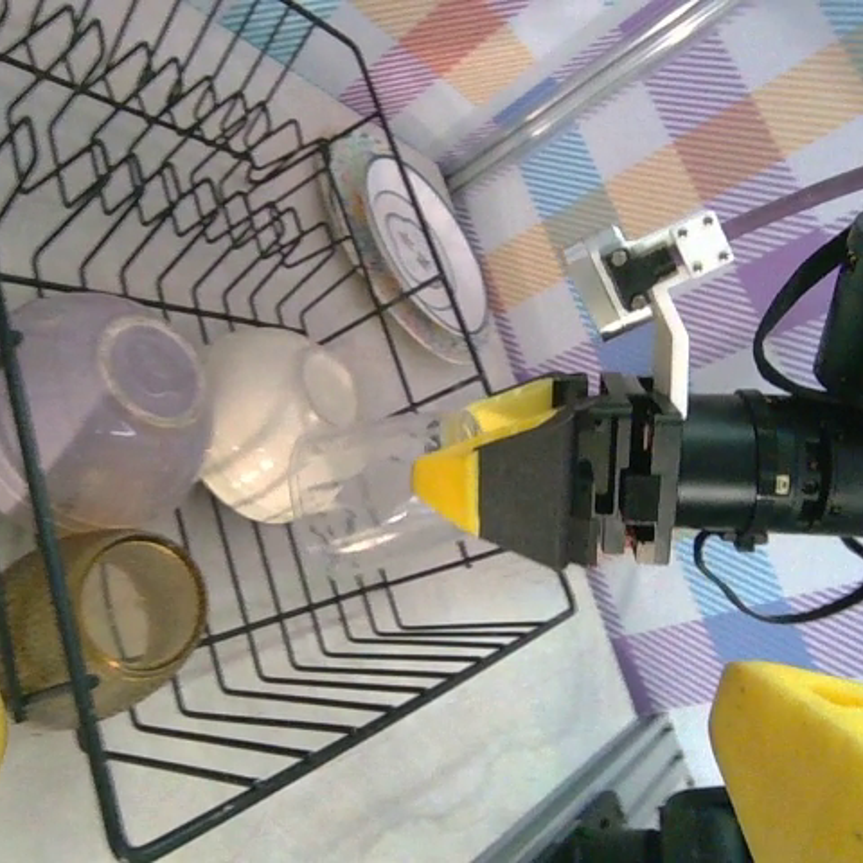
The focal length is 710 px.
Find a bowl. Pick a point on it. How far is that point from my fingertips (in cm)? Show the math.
Where the fingertips would meet: pixel (355, 701), depth ≈ 9.3 cm
Bowl: pixel (281, 387), depth ≈ 35.9 cm
Ahead = object depth - fingertip depth = 35.9 - 9.3 = 26.6 cm
Right of the fingertips ≈ -3.5 cm
Down from the fingertips ≈ -5.9 cm
Distance = √(ahead² + right² + down²) = √(26.6² + (-3.5)² + (-5.9)²) = 27.5 cm
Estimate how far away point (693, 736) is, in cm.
79.8
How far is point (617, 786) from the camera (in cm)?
64.2
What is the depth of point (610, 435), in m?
0.26
